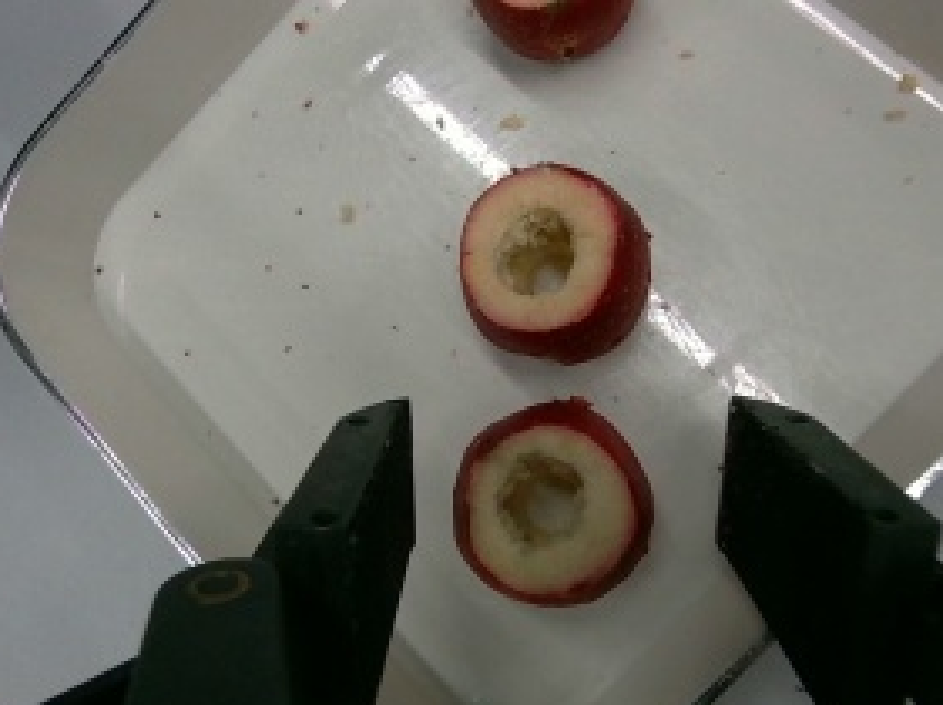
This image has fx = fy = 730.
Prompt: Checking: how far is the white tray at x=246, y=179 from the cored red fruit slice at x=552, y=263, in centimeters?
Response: 6.8 centimeters

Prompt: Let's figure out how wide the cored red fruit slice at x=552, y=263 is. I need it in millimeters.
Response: 28 millimeters

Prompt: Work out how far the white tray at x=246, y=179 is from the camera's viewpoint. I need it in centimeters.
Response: 14.3 centimeters

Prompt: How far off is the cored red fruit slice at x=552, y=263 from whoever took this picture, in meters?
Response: 0.115 meters

